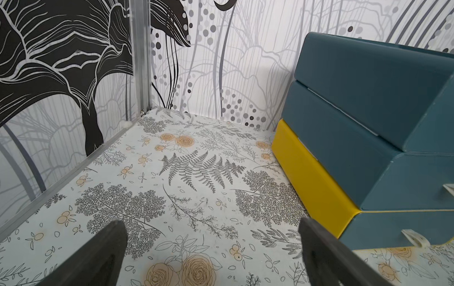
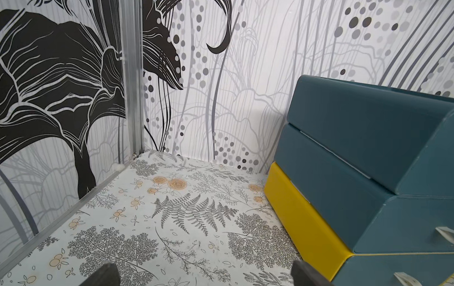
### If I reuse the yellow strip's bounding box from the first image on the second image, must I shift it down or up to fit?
down

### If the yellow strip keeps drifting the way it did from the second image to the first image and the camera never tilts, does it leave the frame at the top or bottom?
top

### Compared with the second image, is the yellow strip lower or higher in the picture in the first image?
higher

